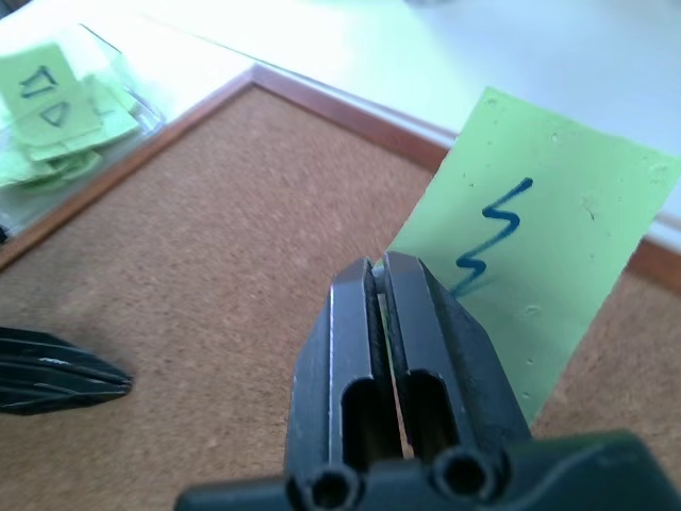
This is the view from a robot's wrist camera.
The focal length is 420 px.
Am I right that the point at 429,101 is closer to the camera than the green note @ 536,261, or not?

no

What's the range from the camera to the point at 430,77 in millimetres? Digits only.

293

Depth to the point at 621,72, please. (Unit: millimetres) Digits only.

267

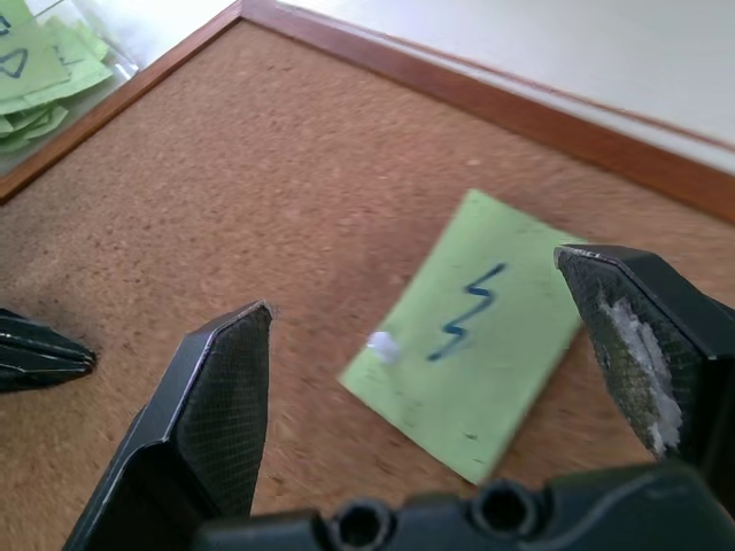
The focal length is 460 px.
Am I right that the point at 277,343 is closer to the camera than the point at 68,281, or not?

yes

What's the range from the camera to the small white pushpin @ 381,343 in millimetres? Digits only.

152

Depth to the point at 295,264, please. (Unit: millimetres) Digits only.

176

